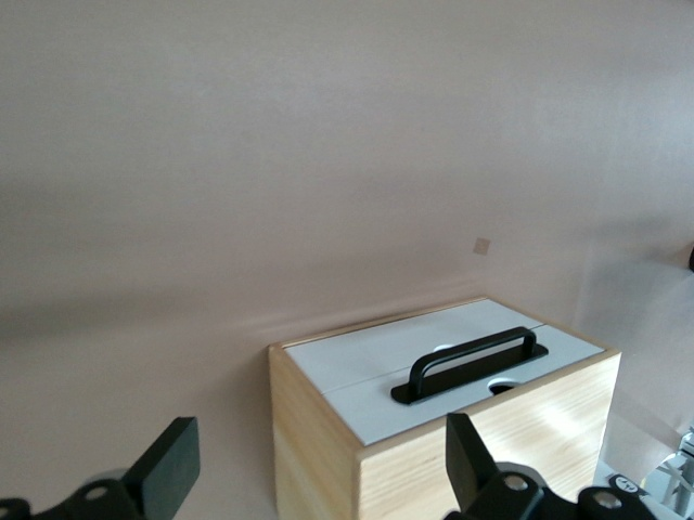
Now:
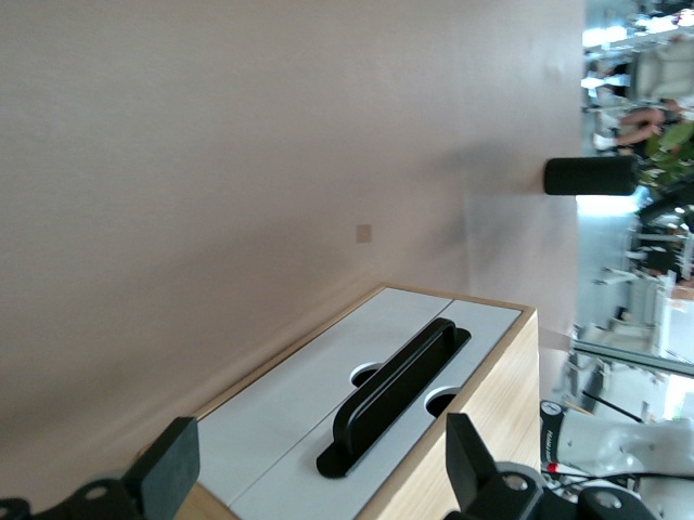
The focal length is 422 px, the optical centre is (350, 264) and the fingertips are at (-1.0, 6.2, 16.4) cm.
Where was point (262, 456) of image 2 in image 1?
[353, 375]
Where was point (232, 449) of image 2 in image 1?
[333, 364]
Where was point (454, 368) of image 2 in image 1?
[523, 370]
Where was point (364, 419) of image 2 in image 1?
[436, 377]
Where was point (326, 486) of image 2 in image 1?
[394, 406]
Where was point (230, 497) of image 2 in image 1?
[324, 389]
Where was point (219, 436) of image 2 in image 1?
[326, 353]
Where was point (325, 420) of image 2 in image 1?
[406, 369]
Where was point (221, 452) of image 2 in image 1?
[325, 363]
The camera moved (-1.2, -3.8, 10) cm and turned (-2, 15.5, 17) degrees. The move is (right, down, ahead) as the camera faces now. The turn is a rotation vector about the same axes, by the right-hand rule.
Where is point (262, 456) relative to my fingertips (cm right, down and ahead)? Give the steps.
In image 1: (353, 375)
Lens distortion: small
Corrected for the turn = (353, 375) rotated by (2, -15.5, -17) degrees = (270, 373)
Shift in y = 373 - 456 = -83 px
Pixels from centre = 373 - 264 = 109 px
Depth = (focal length · move down - pixels from centre · move ahead) / shift = (422 · (-3.8) - 109 · 10) / (-83) = (-1603.6 - 1090) / (-83) = -2693.6 / (-83) = 32.5 cm
Right of the camera ≈ -6.8 cm
Down from the camera ≈ 14.9 cm
Offset = (right, down, depth) - fingertips = (-6.8, 14.9, 32.5) - (-1.0, 6.2, 16.4) = (-5.8, 8.7, 16.1) cm
Is that point where the fingertips would close? no
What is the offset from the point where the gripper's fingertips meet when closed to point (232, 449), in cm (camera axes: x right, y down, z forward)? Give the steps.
In image 1: (333, 364)
Lens distortion: small
Corrected for the turn = (333, 364) rotated by (2, -15.5, -17) degrees = (246, 370)
Shift in y = 370 - 449 = -79 px
Pixels from centre = 370 - 264 = 106 px
Depth = (focal length · move down - pixels from centre · move ahead) / shift = (422 · (-3.8) - 106 · 10) / (-79) = (-1603.6 - 1060) / (-79) = -2663.6 / (-79) = 33.7 cm
Right of the camera = (x - centre x) · depth / focal length = (232 - 350) · 33.7 / 422 = -9.4 cm
Down from the camera = (y - centre y) · depth / focal length = (449 - 264) · 33.7 / 422 = 14.8 cm
Offset = (right, down, depth) - fingertips = (-9.4, 14.8, 33.7) - (-1.0, 6.2, 16.4) = (-8.4, 8.6, 17.3) cm
Is that point where the fingertips would close? no
